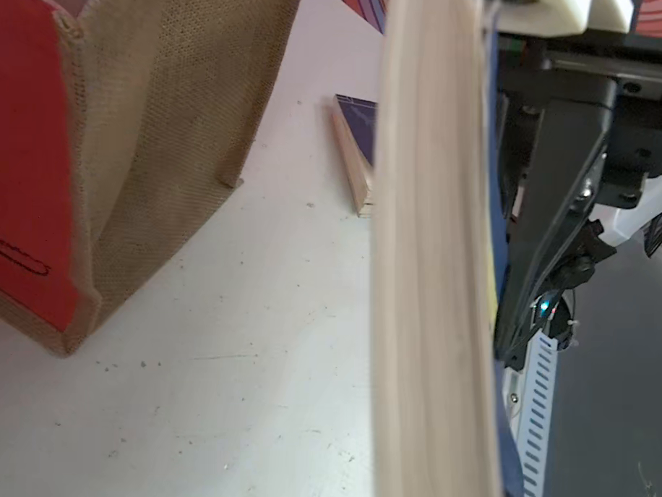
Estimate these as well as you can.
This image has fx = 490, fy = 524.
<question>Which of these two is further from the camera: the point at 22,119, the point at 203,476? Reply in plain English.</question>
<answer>The farther one is the point at 203,476.</answer>
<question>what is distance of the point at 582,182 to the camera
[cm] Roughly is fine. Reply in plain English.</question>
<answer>It's about 14 cm away.</answer>
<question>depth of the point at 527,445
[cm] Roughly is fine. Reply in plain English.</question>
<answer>Approximately 45 cm.</answer>
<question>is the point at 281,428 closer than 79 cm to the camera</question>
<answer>Yep.</answer>
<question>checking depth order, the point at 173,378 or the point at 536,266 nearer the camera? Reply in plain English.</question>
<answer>The point at 536,266 is in front.</answer>
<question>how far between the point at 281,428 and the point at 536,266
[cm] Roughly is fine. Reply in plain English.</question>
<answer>Straight line: 28 cm.</answer>
